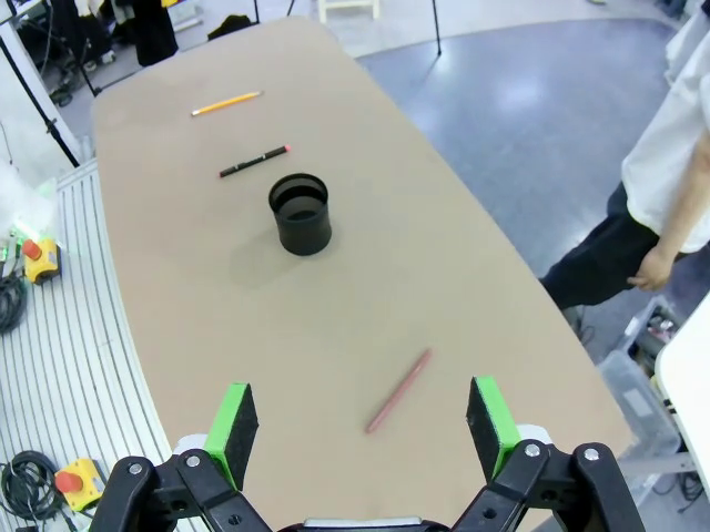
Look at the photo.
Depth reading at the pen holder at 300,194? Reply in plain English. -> The camera is separated from the pen holder at 300,194 by 58.2 cm.
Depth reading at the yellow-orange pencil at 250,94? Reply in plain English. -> The camera is separated from the yellow-orange pencil at 250,94 by 76.4 cm.
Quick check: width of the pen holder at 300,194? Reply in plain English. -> The pen holder at 300,194 has a width of 7.2 cm.
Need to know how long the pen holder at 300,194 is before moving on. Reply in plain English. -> At full length, the pen holder at 300,194 measures close to 12.2 cm.
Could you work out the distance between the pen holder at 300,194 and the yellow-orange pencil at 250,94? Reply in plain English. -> The real-world distance between the pen holder at 300,194 and the yellow-orange pencil at 250,94 is approximately 34.6 cm.
